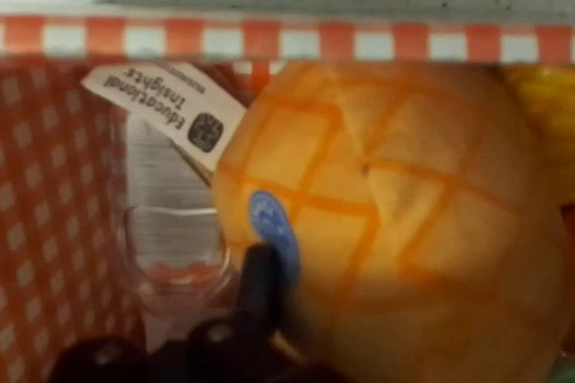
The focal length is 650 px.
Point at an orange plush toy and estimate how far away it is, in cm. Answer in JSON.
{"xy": [387, 195], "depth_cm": 13.5}
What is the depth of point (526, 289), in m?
0.144
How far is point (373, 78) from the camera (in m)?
0.143
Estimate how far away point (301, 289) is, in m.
0.145
